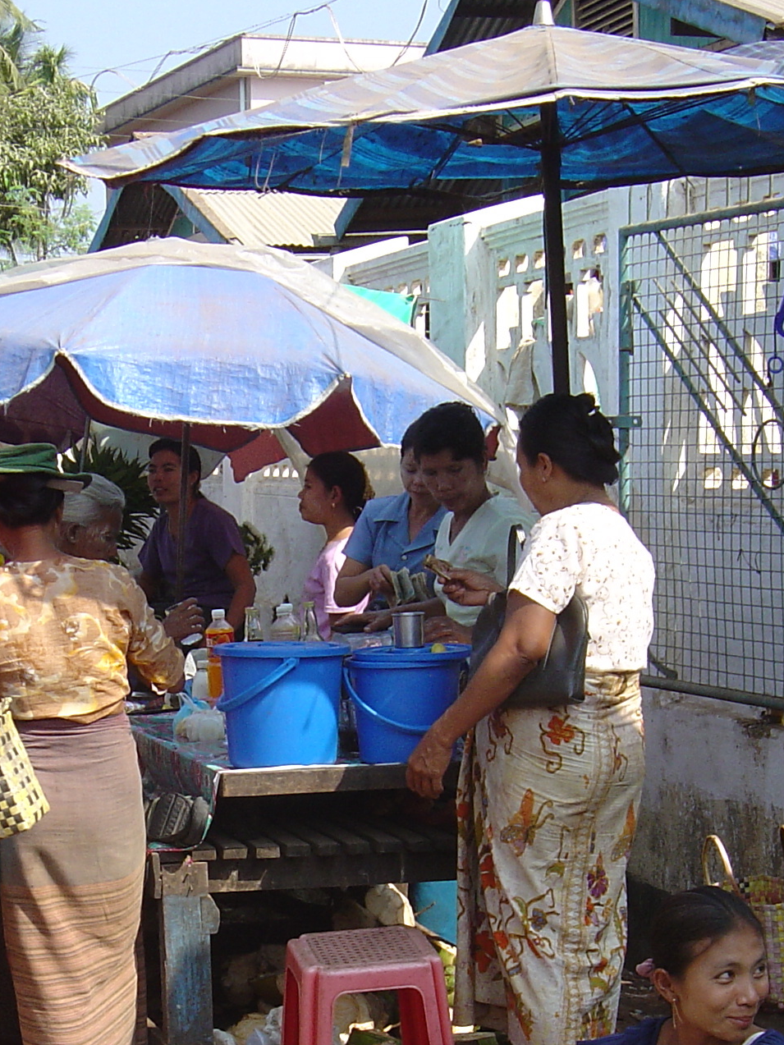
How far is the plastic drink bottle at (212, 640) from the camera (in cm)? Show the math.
Opposite edges: (223, 609), (212, 704)
True span ≈ 36.9 cm
Apparent span = √((223 − 212)² + (704 − 609)²) = 96 px
Focal length ≈ 1750 px
Distance from the camera = focal length × true span ÷ apparent span = 1750 × 36.9 ÷ 96 = 672.7 cm
